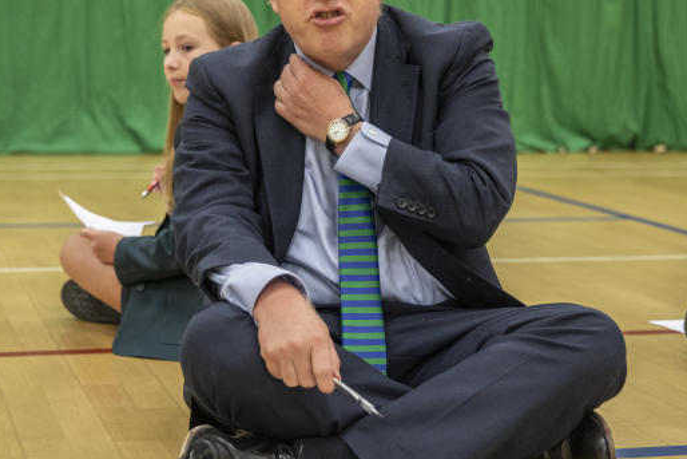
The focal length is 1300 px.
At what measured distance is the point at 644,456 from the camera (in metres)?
2.22

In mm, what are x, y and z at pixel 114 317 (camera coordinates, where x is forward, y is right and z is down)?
(3226, -565, 217)

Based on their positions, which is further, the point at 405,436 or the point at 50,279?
the point at 50,279

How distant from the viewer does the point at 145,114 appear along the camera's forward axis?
24.1ft

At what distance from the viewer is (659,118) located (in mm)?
8177

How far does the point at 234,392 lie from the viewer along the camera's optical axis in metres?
1.88

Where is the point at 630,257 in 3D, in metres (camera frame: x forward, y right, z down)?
(4.33, 0.96, 0.09)

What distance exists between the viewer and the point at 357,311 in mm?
2004

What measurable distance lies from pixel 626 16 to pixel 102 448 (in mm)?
6456

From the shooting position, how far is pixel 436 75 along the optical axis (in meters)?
2.07

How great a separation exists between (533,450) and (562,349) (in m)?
0.16

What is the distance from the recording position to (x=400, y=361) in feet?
6.74

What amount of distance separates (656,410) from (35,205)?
10.9 ft

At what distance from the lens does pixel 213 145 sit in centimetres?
204

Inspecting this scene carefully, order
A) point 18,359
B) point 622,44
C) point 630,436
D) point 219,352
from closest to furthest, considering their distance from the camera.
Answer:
point 219,352, point 630,436, point 18,359, point 622,44

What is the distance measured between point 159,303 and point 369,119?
104 cm

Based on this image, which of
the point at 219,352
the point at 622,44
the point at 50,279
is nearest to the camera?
the point at 219,352

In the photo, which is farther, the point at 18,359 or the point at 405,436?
the point at 18,359

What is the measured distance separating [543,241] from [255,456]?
288 cm

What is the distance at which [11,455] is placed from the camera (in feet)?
7.11

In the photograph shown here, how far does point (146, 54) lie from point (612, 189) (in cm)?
274

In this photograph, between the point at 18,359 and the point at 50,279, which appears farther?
the point at 50,279

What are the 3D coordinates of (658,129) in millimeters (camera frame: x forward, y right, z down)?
(8179, 2003, -637)
